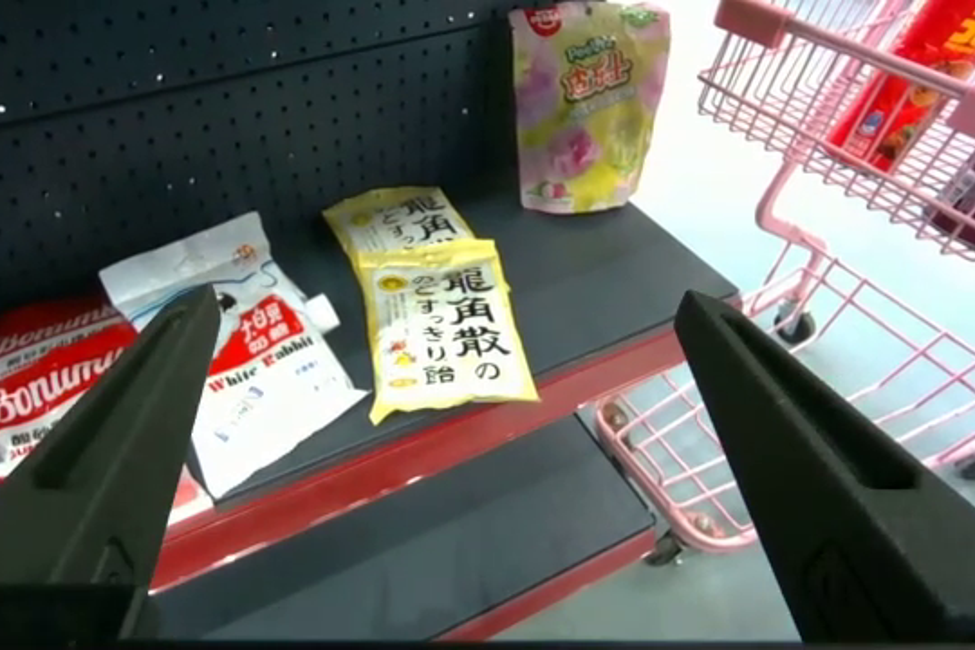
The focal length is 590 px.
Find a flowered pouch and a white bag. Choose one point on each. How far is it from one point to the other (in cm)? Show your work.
Flowered pouch: pixel (589, 100), depth ≈ 58.7 cm
White bag: pixel (237, 352), depth ≈ 46.5 cm
Offset across the image ≈ 40.2 cm
Depth offset = 58.7 - 46.5 = 12.2 cm
Total distance = sqrt(offset across the image^2 + depth offset^2) = sqrt(40.2^2 + 12.2^2) = 42.0 cm
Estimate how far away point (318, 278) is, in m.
0.574
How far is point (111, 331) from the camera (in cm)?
47.7
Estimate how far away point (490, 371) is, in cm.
47.2
